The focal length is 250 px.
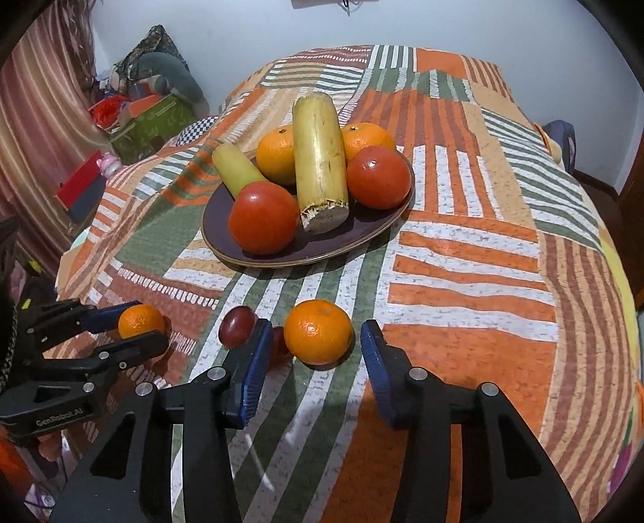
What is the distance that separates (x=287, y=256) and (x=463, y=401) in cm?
13.4

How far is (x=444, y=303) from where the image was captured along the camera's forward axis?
0.408ft

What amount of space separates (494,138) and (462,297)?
250mm

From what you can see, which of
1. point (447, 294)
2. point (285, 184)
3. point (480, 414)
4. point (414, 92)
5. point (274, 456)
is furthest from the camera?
point (414, 92)

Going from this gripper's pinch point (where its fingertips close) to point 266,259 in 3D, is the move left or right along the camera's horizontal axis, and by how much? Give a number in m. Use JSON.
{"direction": "left", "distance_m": 0.034}

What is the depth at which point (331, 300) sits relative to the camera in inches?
5.74

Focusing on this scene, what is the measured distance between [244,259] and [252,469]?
0.437 feet

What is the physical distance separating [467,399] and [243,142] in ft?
1.293

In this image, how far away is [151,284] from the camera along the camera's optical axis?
0.641ft

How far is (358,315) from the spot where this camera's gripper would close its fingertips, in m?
0.026

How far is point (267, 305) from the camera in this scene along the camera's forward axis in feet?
0.509

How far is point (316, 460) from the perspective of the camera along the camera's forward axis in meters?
0.087

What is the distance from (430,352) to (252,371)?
84mm

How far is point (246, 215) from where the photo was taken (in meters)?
0.148

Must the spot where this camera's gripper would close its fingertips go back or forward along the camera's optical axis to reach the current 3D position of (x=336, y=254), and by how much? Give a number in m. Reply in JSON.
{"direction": "forward", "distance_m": 0.020}

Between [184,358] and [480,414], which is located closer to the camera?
[480,414]

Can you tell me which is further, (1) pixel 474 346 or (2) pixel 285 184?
(2) pixel 285 184

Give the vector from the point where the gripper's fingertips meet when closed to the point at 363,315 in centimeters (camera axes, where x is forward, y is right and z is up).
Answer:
(0.5, 2.6, 0.9)

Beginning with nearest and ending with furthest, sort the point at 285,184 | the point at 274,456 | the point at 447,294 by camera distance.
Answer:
the point at 274,456
the point at 447,294
the point at 285,184

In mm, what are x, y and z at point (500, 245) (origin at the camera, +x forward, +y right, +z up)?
(142, 133, 15)

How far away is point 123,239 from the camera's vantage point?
0.801ft

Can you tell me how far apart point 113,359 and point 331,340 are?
128 millimetres

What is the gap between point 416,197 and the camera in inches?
7.22

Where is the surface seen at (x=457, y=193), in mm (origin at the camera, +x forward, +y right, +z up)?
(176, 119, 61)

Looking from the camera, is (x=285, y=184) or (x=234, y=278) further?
(x=285, y=184)

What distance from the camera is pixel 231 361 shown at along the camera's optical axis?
8.4 centimetres

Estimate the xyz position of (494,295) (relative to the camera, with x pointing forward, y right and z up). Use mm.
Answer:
(119, 107, -17)
